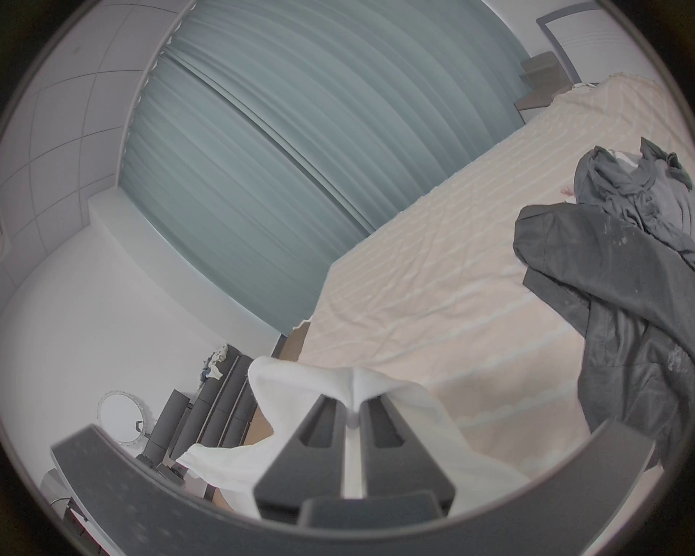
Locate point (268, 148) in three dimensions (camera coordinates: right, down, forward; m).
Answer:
(-0.517, -0.847, 1.019)

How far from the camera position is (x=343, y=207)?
1.20m

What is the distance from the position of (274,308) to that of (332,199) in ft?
4.23

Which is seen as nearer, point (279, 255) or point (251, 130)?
point (251, 130)

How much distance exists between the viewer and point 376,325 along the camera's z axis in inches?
18.71

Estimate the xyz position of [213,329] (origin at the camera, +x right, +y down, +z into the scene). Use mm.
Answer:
(-1322, 501, 1570)

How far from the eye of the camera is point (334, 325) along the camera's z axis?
63.9 centimetres

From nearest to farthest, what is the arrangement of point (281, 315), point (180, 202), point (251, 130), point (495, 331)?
point (495, 331)
point (251, 130)
point (180, 202)
point (281, 315)

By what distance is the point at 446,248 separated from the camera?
18.35 inches

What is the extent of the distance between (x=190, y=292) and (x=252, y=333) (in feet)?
2.55

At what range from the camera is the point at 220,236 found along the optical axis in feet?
4.79

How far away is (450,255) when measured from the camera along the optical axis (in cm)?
43.8

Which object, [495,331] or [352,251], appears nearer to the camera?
[495,331]

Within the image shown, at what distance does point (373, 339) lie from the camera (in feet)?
1.47

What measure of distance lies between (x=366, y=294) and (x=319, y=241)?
0.90m

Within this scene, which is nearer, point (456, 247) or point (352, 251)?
point (456, 247)

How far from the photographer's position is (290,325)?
2.03 meters

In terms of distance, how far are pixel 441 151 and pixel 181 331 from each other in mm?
2778

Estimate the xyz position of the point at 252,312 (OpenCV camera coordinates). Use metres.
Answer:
(-1.065, 0.390, 1.962)

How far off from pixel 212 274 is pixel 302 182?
4.536ft

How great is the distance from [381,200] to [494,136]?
858 millimetres

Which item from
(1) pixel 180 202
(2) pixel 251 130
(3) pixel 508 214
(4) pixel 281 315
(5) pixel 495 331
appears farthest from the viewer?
(4) pixel 281 315

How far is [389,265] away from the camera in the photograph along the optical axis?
64.2 cm
